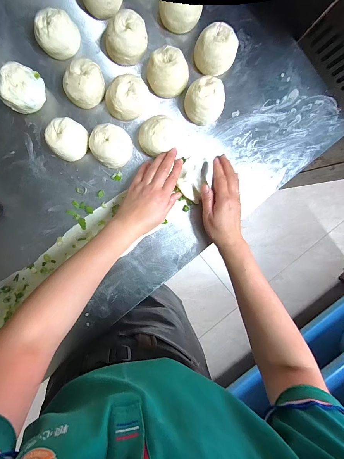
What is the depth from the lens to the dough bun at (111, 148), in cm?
40.9
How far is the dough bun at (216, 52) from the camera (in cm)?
40.4
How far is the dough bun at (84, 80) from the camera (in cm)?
40.0
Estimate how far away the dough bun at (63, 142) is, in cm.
40.6
